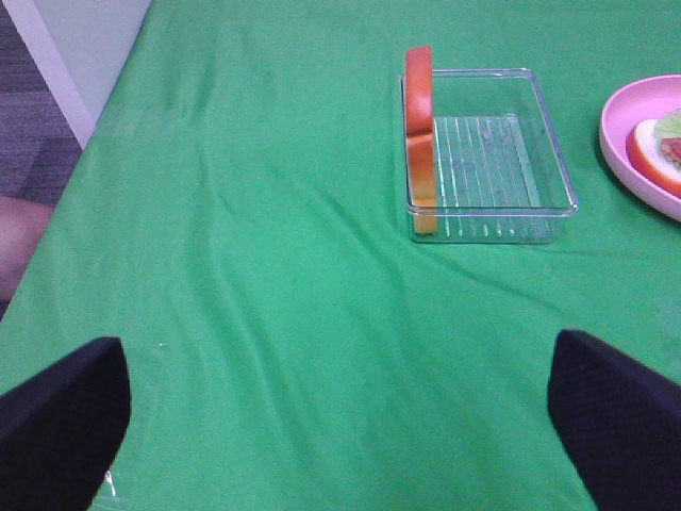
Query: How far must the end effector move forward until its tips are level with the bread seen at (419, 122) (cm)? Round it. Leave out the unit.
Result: 28
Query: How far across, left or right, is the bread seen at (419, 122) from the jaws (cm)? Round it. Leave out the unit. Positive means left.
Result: -6
